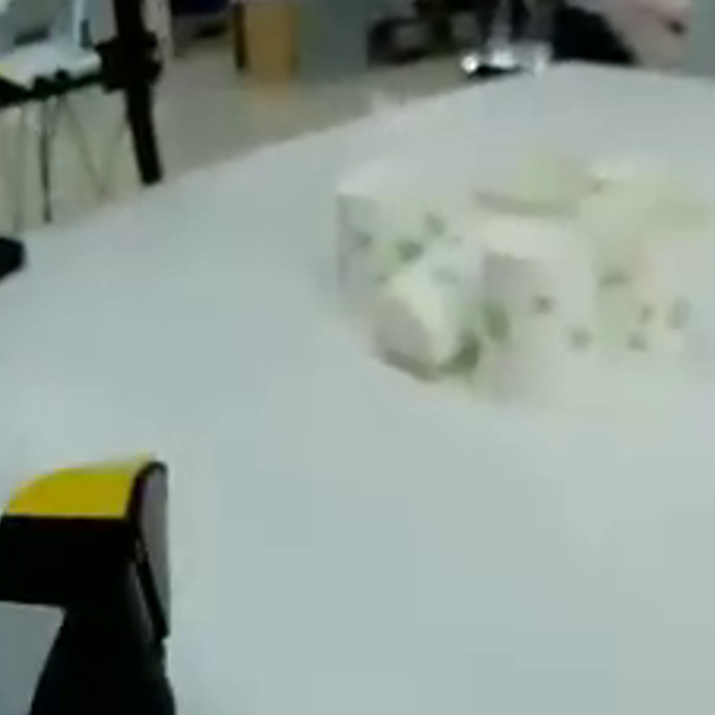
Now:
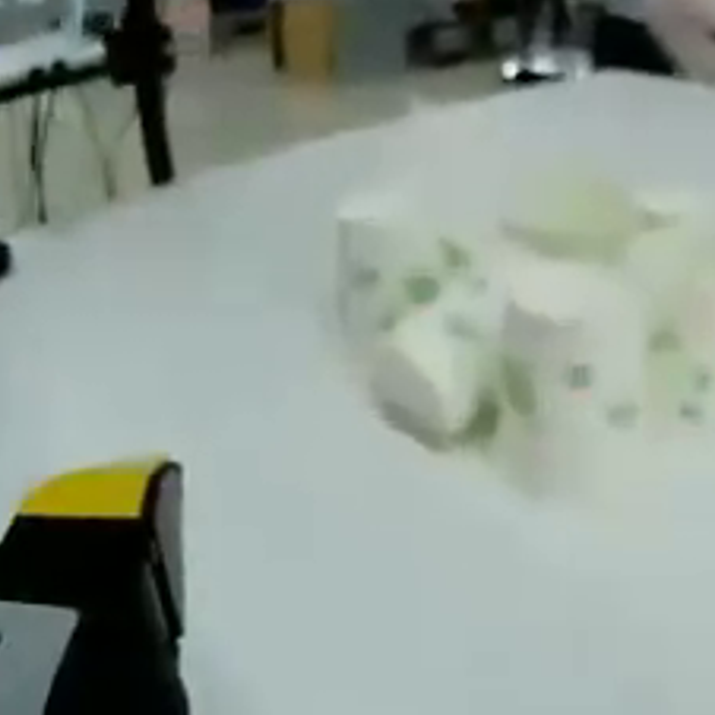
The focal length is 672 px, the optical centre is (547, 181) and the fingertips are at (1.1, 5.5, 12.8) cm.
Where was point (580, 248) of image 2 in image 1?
[545, 209]
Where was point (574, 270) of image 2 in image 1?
[537, 224]
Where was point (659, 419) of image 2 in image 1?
[611, 346]
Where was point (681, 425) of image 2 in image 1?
[630, 352]
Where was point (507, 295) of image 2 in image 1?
[483, 248]
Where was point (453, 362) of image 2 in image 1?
[441, 303]
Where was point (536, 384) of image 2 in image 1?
[508, 314]
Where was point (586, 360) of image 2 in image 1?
[548, 293]
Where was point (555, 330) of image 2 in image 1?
[521, 267]
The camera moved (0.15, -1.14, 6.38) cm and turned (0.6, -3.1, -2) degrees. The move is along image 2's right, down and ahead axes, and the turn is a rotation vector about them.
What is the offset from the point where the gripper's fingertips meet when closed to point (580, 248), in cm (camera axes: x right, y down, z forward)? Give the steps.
In image 1: (545, 209)
Lens distortion: small
Without the rotation = (545, 209) rotated by (-0.6, 3.1, 2) degrees = (580, 217)
Shift in y = 217 - 248 = -31 px
Pixels from centre = 217 - 181 = 36 px
Depth = (focal length * move down - pixels from centre * move ahead) / shift = (672 * (-1.14) - 36 * 6.38) / (-31) = (-766.08 - 229.68) / (-31) = -995.76 / (-31) = 32.1 cm
Right of the camera = (x - centre x) * depth / focal length = (580 - 547) * 32.1 / 672 = 1.6 cm
Down from the camera = (y - centre y) * depth / focal length = (248 - 181) * 32.1 / 672 = 3.2 cm
Offset = (right, down, depth) - fingertips = (1.6, 3.2, 32.1) - (1.1, 5.5, 12.8) = (0.5, -2.3, 19.3) cm
Between the fingers? no
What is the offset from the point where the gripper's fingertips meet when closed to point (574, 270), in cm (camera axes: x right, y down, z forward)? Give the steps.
In image 1: (537, 224)
Lens distortion: small
Without the rotation = (537, 224) rotated by (-0.6, 3.1, 2) degrees = (572, 231)
Shift in y = 231 - 270 = -39 px
Pixels from centre = 231 - 181 = 50 px
Depth = (focal length * move down - pixels from centre * move ahead) / shift = (672 * (-1.14) - 50 * 6.38) / (-39) = (-766.08 - 319) / (-39) = -1085.08 / (-39) = 27.8 cm
Right of the camera = (x - centre x) * depth / focal length = (574 - 547) * 27.8 / 672 = 1.1 cm
Down from the camera = (y - centre y) * depth / focal length = (270 - 181) * 27.8 / 672 = 3.7 cm
Offset = (right, down, depth) - fingertips = (1.1, 3.7, 27.8) - (1.1, 5.5, 12.8) = (0.0, -1.8, 15.0) cm
Between the fingers? no
